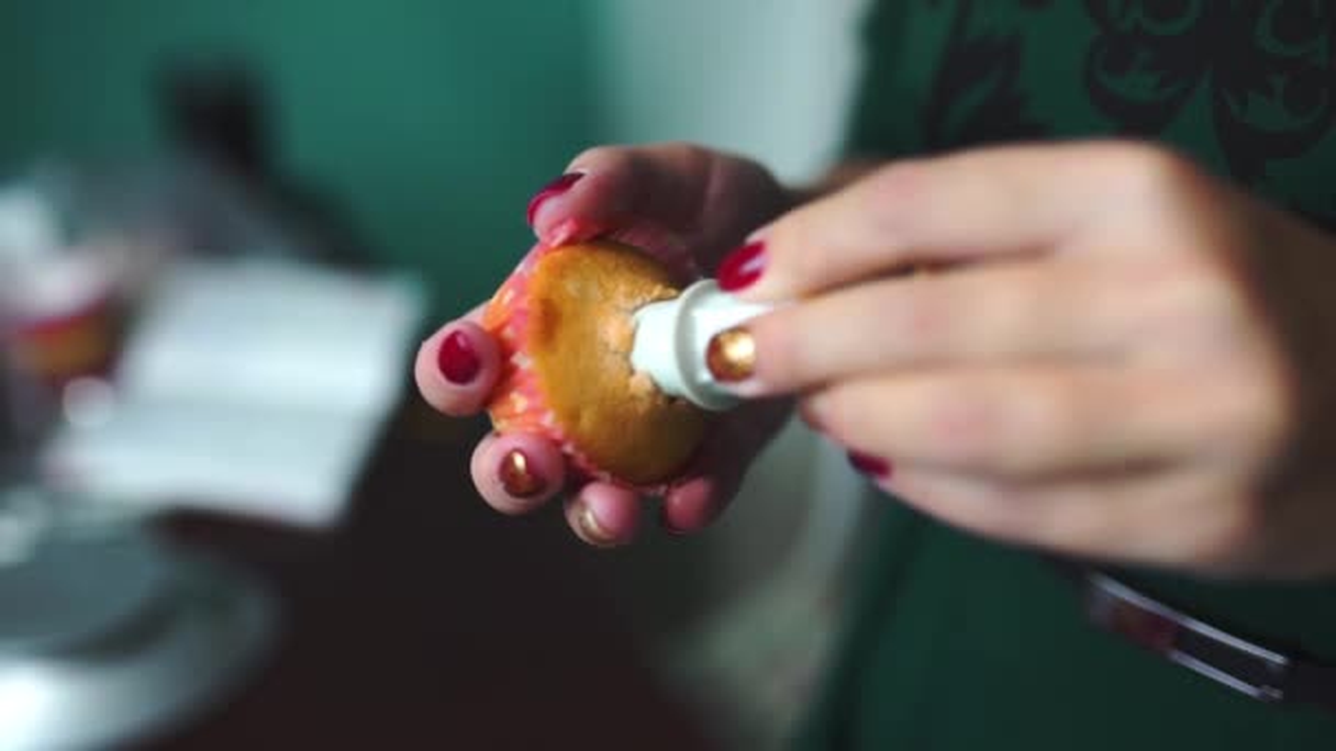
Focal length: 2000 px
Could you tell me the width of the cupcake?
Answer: Best guess: 5.7 cm.
